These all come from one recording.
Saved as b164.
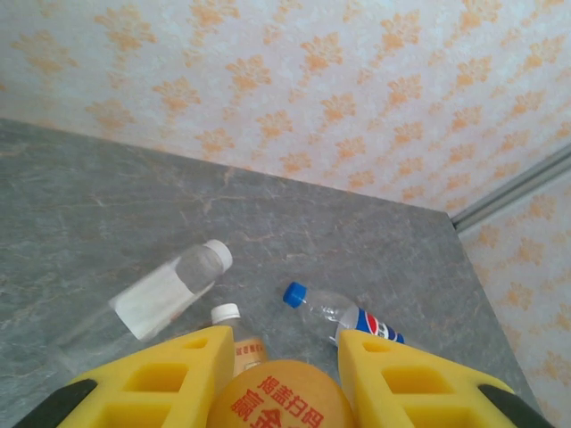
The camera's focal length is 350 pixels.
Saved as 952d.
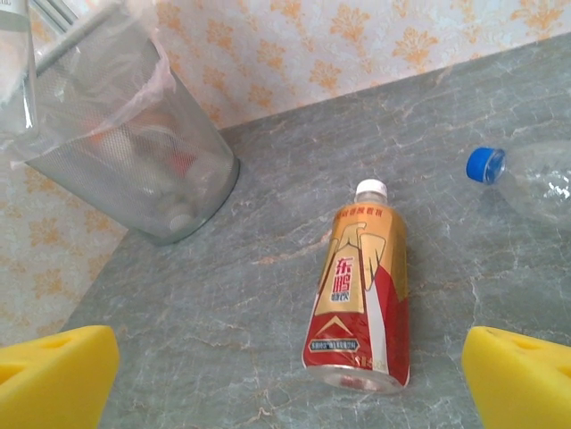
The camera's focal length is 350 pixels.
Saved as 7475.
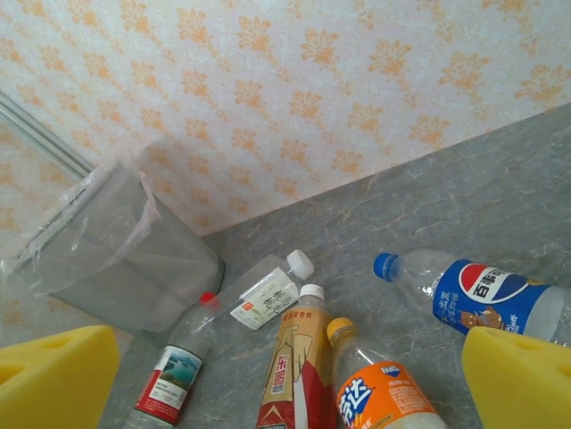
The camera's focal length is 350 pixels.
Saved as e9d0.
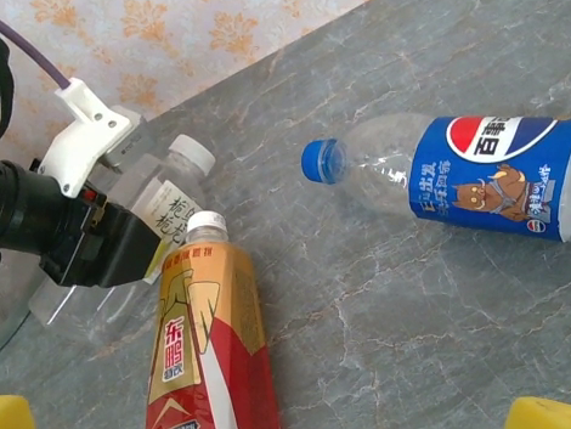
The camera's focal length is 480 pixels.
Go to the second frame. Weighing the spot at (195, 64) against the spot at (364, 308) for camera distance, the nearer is the spot at (364, 308).
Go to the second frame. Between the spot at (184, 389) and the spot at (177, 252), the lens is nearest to the spot at (184, 389).
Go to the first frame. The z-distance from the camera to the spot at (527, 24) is 0.436 m.
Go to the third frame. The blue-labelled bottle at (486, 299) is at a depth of 0.275 m.
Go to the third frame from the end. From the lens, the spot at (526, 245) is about 0.271 m away.
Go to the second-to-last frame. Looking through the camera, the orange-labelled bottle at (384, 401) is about 0.260 m away.
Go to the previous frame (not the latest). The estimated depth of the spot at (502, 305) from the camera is 0.264 m.
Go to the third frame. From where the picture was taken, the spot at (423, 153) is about 0.541 m away.
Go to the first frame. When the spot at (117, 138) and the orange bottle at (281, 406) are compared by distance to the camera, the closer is the orange bottle at (281, 406).
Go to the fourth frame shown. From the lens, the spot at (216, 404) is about 0.238 m away.
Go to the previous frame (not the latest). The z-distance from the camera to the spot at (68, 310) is 0.741 m.
